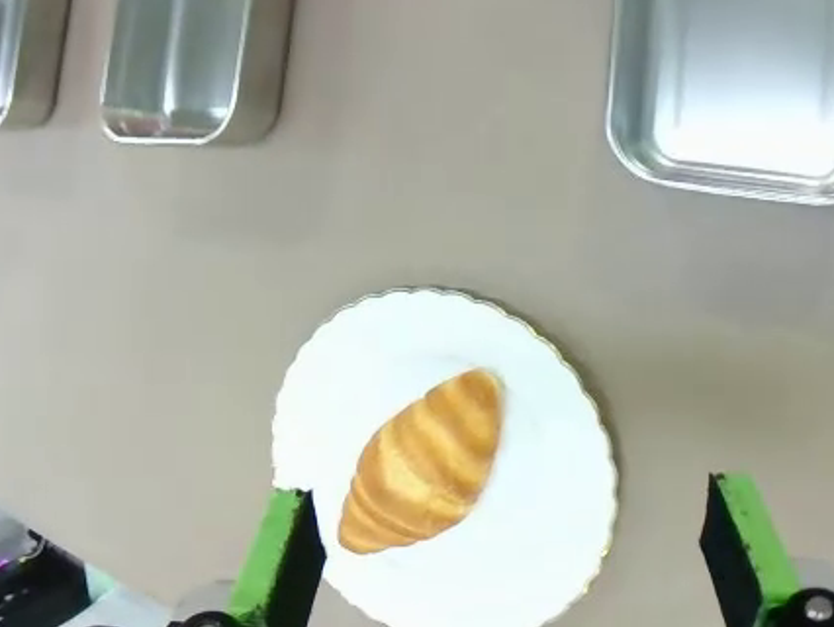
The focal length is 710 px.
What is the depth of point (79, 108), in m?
0.510
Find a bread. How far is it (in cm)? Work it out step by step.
Position in the image: (421, 463)
Edges: (383, 425), (469, 511)
Apparent size = sqrt((469 - 383)**2 + (511 - 425)**2) = 122 px
Physical size ~ 6.8 cm
Distance = focal length * physical size / apparent size = 710 * 6.8 / 122 = 39.6 cm
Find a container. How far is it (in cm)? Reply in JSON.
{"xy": [748, 38], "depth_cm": 32.8}
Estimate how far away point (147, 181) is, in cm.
48.5
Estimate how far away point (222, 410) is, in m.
0.477
